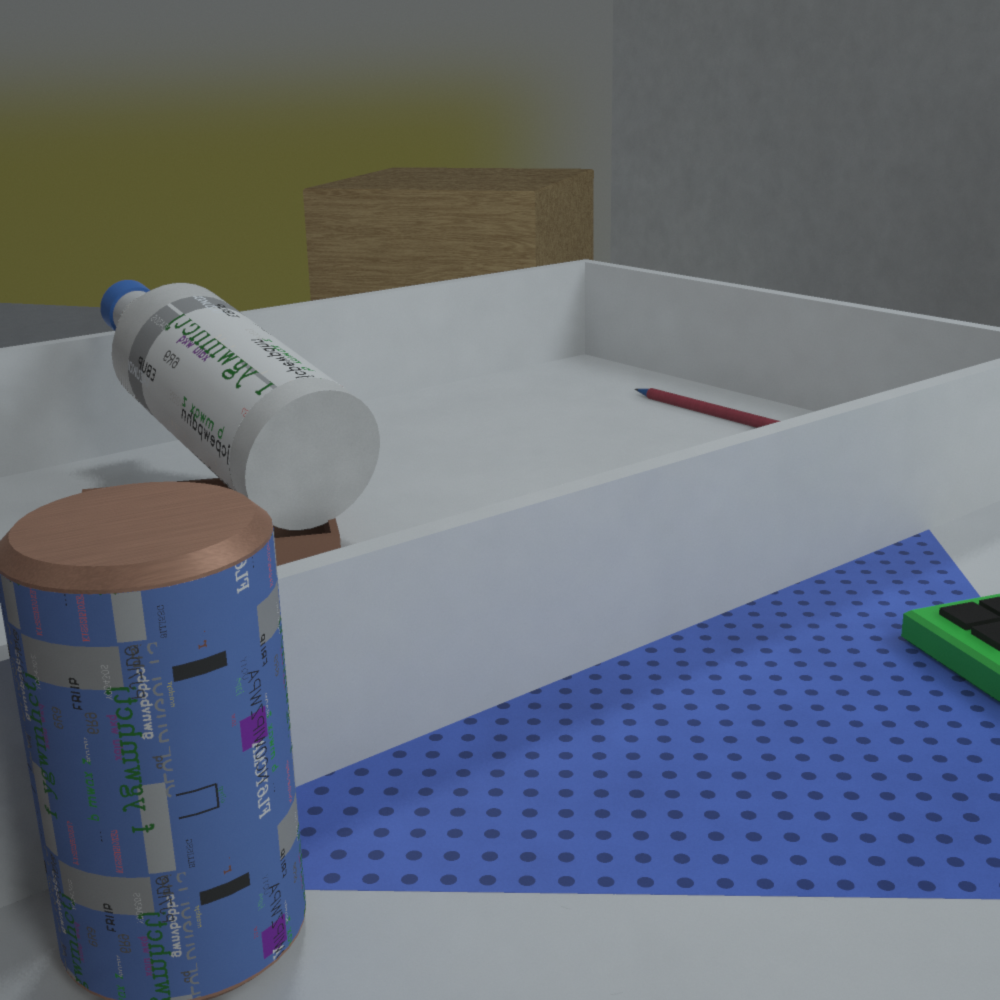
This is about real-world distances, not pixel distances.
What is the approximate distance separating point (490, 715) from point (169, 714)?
0.607ft

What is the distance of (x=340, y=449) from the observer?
1.858ft

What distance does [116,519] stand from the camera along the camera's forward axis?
0.305m

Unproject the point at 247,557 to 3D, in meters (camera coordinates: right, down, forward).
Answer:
(-0.059, 0.013, 0.293)

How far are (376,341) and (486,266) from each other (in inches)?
69.97

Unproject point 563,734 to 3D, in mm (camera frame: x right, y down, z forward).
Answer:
(22, 83, 442)

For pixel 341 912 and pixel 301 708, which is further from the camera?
pixel 301 708

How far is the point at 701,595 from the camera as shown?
20.54 inches

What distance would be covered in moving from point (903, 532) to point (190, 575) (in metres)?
0.421

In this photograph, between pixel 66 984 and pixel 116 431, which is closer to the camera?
pixel 66 984

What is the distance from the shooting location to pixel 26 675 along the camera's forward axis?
0.291 metres

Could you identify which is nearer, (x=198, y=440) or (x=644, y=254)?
(x=198, y=440)

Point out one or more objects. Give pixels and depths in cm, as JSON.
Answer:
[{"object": "pen", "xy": [707, 408], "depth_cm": 80.7}, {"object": "bottle", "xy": [242, 401], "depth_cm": 55.0}]

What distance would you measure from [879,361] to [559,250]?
6.616 ft

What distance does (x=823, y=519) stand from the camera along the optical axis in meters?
0.563

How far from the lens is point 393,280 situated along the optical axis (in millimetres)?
2665

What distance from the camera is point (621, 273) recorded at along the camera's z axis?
928mm

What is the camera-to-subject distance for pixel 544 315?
944 mm
